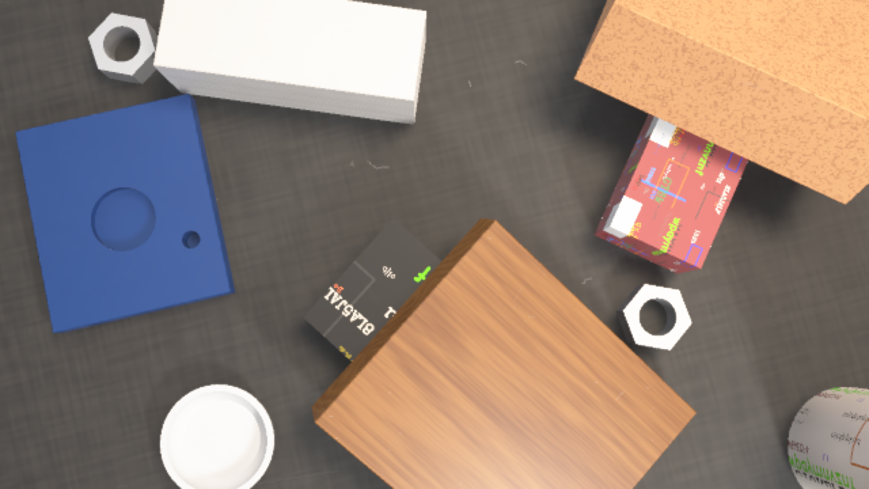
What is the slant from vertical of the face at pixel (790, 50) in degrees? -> 59
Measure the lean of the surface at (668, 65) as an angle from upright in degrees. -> 31
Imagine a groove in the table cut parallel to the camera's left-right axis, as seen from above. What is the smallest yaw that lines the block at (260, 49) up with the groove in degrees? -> 8
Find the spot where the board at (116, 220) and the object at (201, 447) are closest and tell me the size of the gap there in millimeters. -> 46
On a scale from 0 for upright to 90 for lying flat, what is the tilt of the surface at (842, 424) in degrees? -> 0
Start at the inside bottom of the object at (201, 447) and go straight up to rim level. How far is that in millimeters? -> 11
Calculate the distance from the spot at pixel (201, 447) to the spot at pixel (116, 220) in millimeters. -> 131
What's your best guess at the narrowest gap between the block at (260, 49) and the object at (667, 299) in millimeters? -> 153
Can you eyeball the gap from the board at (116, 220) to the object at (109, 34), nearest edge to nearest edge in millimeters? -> 15
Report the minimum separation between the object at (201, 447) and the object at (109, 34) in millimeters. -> 172
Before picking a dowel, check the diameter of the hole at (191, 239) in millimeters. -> 10
